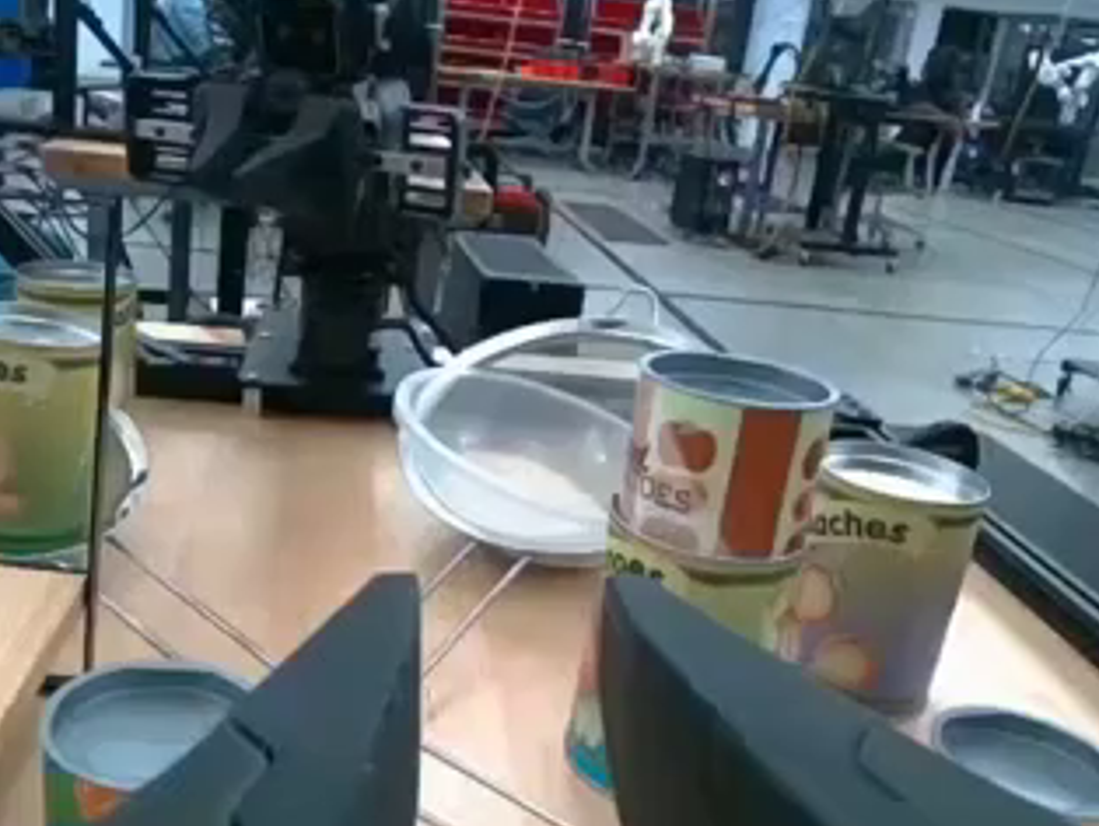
**If the centre marker had to be moved to sit on the yellow-green labelled can at 15,351, should the marker go left or right?**
Left.

**In an unmirrored copy of the camera image, which side of the steel-topped can at 733,414 would the yellow-green labelled can at 15,351 appear on: left or right?**
Left.

